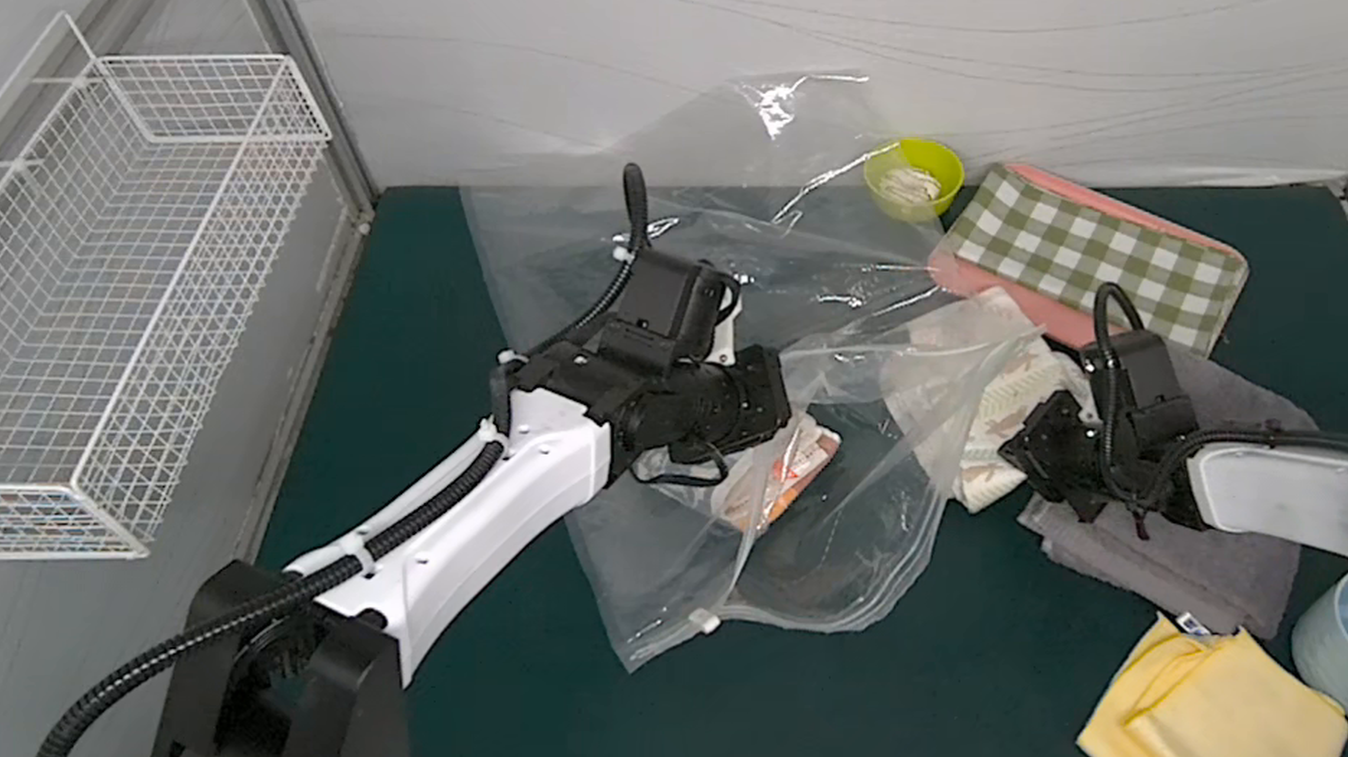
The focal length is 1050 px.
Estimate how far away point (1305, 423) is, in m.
0.991
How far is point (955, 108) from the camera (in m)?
1.195
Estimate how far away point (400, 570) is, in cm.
47.8
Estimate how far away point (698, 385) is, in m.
0.727
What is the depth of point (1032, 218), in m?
1.210
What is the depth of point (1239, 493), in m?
0.673
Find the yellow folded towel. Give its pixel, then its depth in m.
(1226, 734), 0.840 m
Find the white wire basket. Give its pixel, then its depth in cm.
(36, 364), 69.7 cm
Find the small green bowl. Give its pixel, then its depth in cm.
(913, 178), 121.2 cm
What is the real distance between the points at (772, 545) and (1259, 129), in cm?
74.1
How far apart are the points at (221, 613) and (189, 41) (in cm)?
70.8
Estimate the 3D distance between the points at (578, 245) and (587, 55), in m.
0.208
